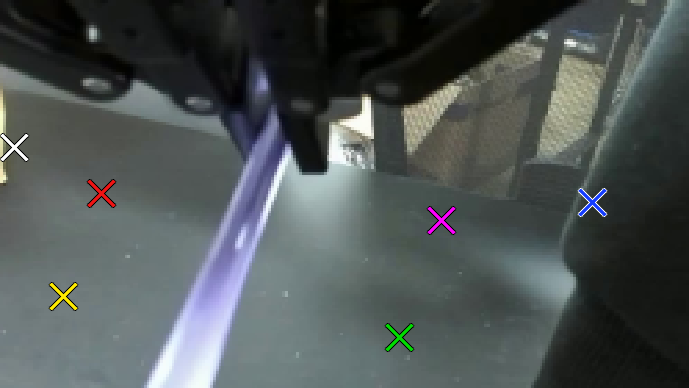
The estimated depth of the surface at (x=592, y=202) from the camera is 6.4 in.
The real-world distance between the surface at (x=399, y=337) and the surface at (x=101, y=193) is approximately 11.5 in.
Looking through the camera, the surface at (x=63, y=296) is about 17.1 in away.
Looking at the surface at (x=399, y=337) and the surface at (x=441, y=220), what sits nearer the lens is the surface at (x=399, y=337).
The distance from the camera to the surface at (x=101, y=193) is 21.6 in.
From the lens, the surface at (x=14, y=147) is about 23.7 in away.
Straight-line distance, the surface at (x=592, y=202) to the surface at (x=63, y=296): 14.8 in.
